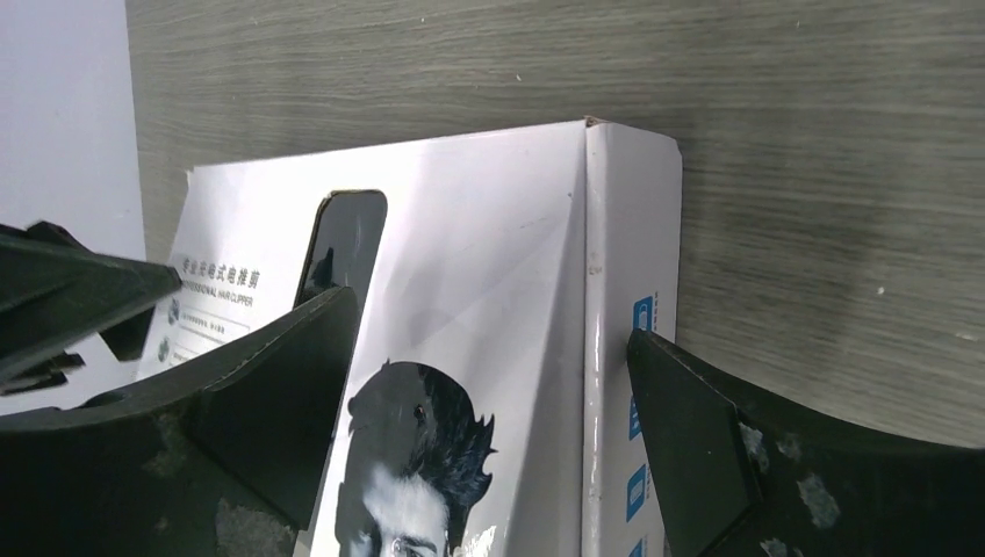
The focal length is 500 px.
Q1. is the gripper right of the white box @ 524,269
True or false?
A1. false

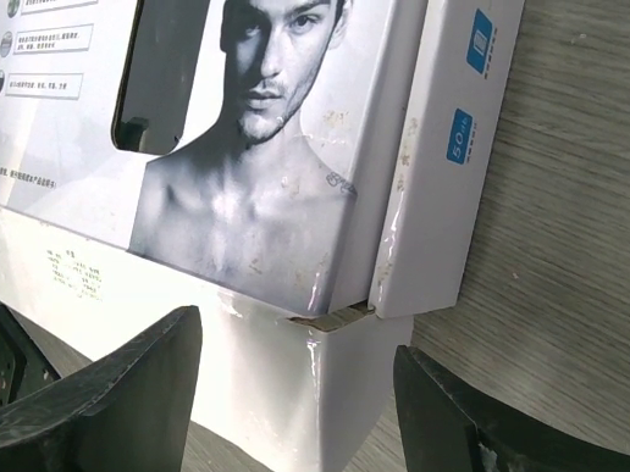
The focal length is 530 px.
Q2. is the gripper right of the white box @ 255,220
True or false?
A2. true

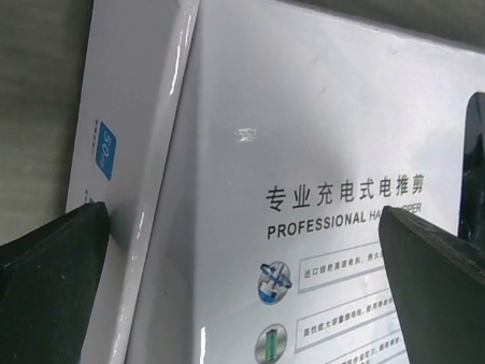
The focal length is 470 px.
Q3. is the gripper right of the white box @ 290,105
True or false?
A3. false

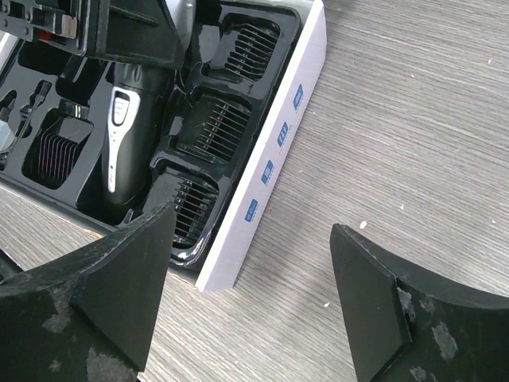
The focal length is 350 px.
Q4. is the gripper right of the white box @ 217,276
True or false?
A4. true

